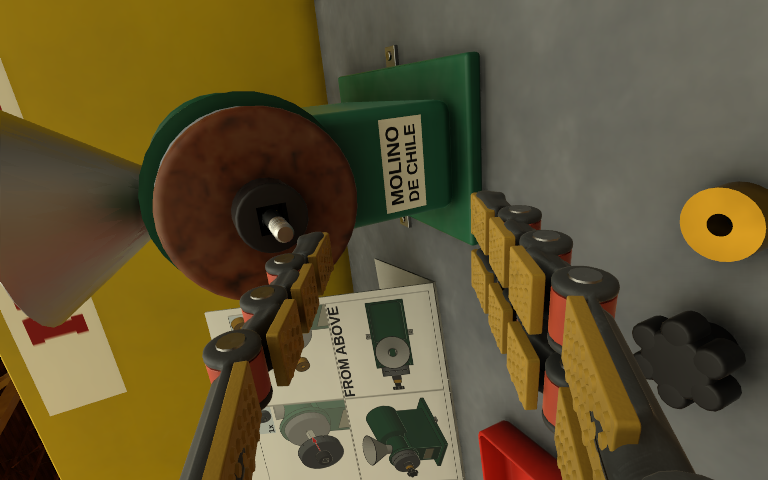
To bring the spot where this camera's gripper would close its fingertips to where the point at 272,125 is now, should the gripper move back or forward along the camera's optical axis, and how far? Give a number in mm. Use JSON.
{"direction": "forward", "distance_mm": 79}

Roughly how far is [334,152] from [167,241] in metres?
0.112

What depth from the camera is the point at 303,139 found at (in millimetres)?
257

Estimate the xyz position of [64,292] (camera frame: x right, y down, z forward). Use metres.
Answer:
(-0.213, 0.035, 0.280)

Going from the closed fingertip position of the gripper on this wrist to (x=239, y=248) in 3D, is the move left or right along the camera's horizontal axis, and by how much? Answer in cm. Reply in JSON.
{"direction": "left", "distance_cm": 9.6}

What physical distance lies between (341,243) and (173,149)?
11.6 cm

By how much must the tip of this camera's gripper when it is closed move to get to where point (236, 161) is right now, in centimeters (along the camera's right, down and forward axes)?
(-9.3, -5.6, 7.6)

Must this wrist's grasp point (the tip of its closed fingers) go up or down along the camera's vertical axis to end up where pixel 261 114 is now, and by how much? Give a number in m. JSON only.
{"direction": "up", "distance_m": 0.083}

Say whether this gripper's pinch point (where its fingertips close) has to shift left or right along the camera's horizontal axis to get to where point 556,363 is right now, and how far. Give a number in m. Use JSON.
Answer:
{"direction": "right", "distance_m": 0.039}

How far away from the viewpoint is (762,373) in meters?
0.211

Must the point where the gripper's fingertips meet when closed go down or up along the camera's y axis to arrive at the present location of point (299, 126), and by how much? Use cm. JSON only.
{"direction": "up", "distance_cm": 7.9}

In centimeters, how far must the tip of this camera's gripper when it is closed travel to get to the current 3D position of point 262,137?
13.1

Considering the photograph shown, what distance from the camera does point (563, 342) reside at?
0.324ft

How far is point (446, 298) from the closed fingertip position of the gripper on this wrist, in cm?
34.0

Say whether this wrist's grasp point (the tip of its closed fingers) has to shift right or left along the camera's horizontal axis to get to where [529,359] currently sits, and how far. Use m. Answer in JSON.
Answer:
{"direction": "right", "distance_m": 0.033}

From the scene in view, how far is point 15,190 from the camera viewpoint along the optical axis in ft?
0.809

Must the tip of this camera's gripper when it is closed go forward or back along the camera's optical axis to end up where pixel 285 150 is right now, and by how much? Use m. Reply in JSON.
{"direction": "forward", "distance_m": 0.086}

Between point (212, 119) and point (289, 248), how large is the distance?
0.089 meters

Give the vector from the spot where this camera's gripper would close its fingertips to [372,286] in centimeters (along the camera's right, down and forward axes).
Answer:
(-2.7, 7.2, 56.5)

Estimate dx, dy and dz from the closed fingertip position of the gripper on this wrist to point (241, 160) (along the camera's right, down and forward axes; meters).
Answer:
(-0.091, -0.056, 0.077)
